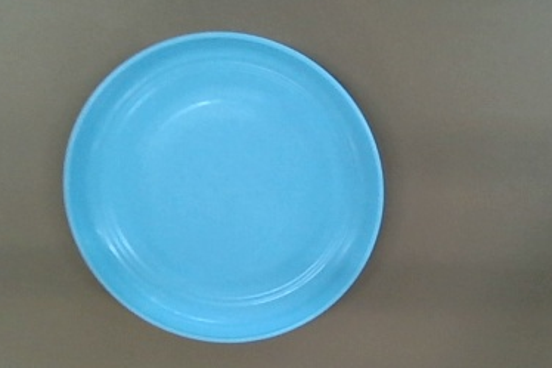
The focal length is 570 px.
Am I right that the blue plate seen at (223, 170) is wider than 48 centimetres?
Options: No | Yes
No
